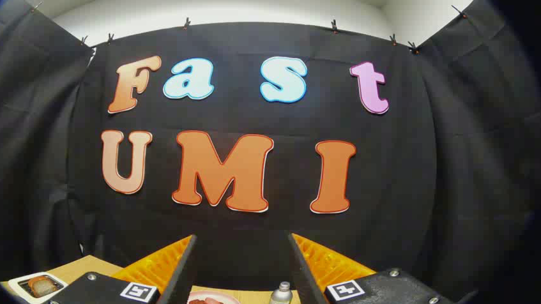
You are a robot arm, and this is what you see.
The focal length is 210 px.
1. Say how far the surface at [250, 227] is from the surface at [212, 25]. (Unit: cm)
roughly 107.9 cm
2. From the viewpoint of this shot, is the surface at [322, 40] under 200 cm away? (Y/N)
Y
3. Find the real distance, not the image one, between the surface at [322, 40] and the surface at [260, 172]. (Unit: cm)
roughly 74.7 cm
4. Please report how much more distance separates the camera from the surface at [347, 51] than from the surface at [325, 235]. (Unit: cm)
roughly 12.3 cm
